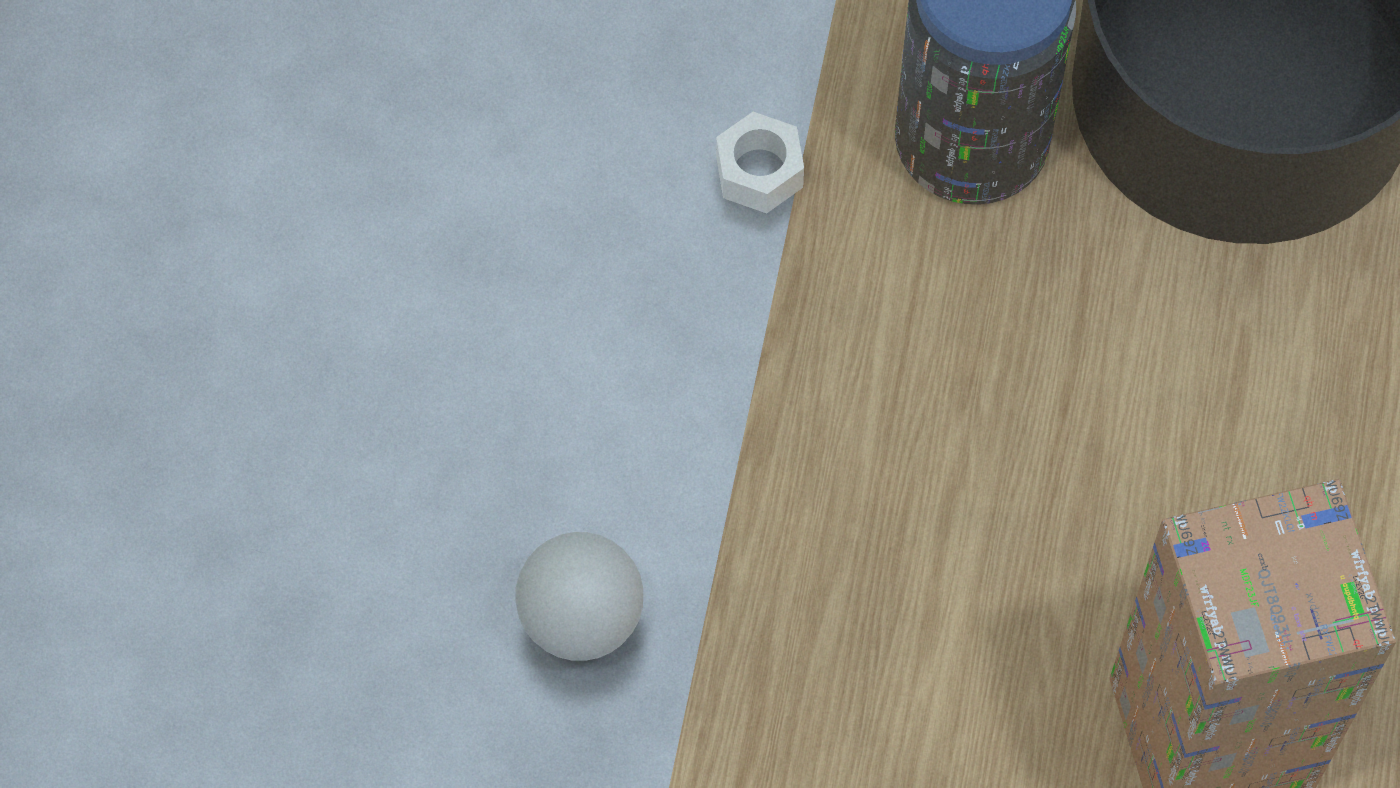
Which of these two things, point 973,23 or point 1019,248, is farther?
point 1019,248

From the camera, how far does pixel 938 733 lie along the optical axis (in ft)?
4.90

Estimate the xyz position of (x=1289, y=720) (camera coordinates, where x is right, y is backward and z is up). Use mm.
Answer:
(240, -1371, -133)

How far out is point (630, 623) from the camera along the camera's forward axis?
1.48 meters

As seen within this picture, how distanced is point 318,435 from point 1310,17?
0.52m

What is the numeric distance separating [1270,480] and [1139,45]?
23.1 centimetres

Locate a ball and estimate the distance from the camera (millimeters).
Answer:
[579, 596], 1462 millimeters

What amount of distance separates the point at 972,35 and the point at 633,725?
338mm

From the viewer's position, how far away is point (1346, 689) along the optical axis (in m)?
1.35

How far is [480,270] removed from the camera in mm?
1587

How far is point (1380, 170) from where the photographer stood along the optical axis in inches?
61.58

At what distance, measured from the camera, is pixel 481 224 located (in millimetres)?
1597

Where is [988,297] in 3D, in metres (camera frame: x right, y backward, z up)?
(0.135, -1.580, 0.045)

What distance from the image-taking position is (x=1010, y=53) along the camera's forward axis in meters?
1.47

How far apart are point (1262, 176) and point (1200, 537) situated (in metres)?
0.26

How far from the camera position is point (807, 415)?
5.105 feet
